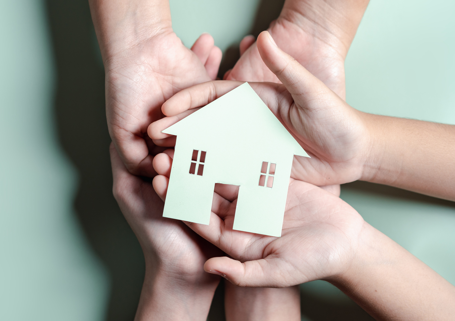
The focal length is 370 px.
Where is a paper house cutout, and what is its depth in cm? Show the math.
Position in the image: (233, 160)
Endpoints: (233, 227), (242, 84)
Size in the image = √((242 - 233)² + (227 - 84)²) = 143 px
True size ≈ 10.0 cm
Depth = focal length × true size / size in the image = 370 × 10.0 / 143 = 25.9 cm
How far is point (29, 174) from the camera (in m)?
0.340
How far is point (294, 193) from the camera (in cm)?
28.5
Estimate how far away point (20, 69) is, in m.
0.333
